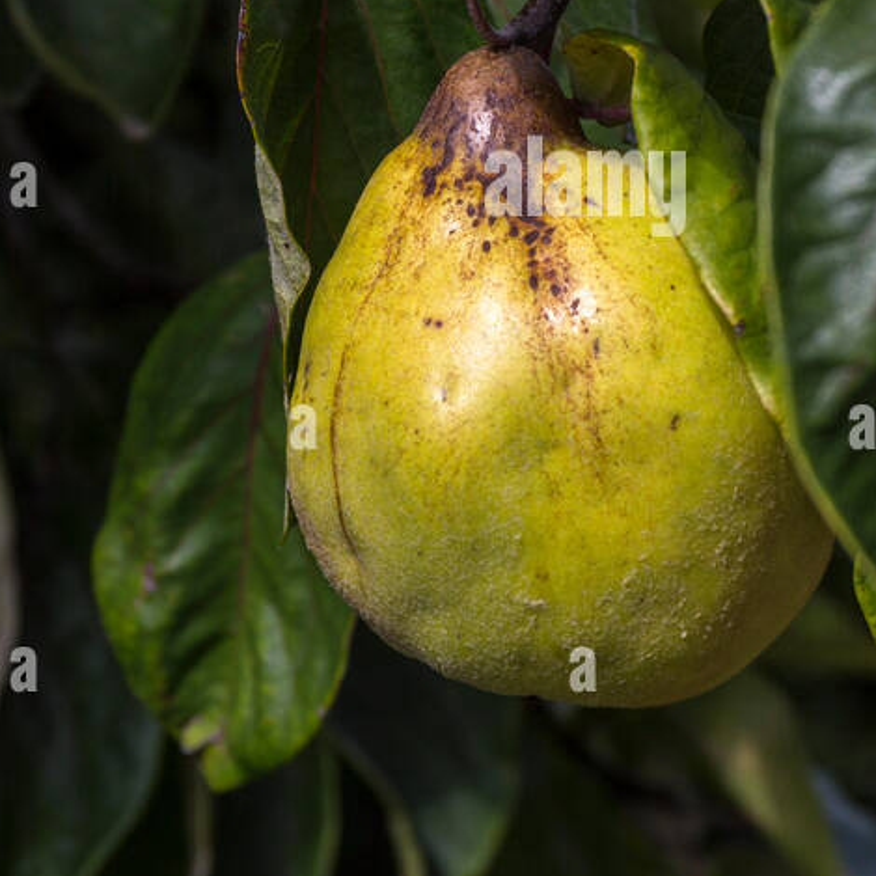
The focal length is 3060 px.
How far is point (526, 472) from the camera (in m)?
0.45
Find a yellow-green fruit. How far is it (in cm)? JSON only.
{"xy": [537, 422], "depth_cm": 45.3}
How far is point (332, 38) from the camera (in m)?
0.54
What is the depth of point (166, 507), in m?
0.66
